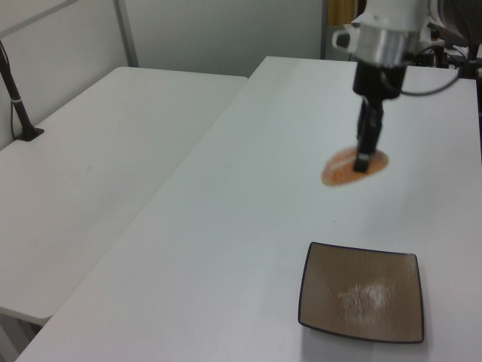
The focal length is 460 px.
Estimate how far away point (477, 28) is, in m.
0.58
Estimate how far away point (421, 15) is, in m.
0.66
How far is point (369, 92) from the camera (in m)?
0.70
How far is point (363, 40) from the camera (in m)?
0.68
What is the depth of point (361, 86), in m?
0.71
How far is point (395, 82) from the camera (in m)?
0.69
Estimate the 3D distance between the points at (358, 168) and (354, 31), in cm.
21.9
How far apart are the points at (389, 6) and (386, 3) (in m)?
0.006
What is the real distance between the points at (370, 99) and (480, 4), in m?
0.19
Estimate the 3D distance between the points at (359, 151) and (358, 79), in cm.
11.7
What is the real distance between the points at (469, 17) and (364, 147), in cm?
23.3
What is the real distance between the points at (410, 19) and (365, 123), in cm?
15.5
